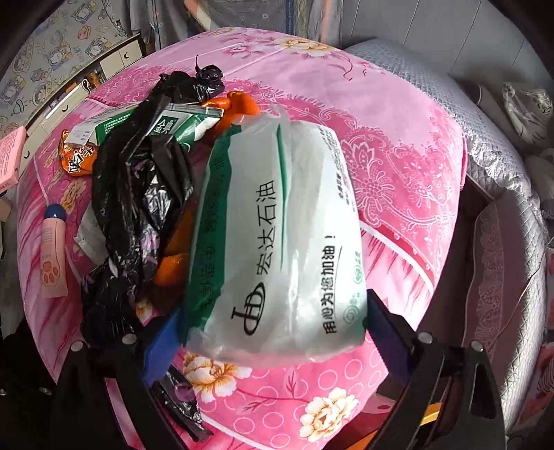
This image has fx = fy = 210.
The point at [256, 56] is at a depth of 278 mm.
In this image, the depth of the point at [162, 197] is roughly 101 mm.
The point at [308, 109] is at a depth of 215 mm.
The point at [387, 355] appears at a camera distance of 74 mm.
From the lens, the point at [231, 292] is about 88 mm away.
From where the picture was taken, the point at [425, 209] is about 168 mm away.
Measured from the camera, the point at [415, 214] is 165 mm away.
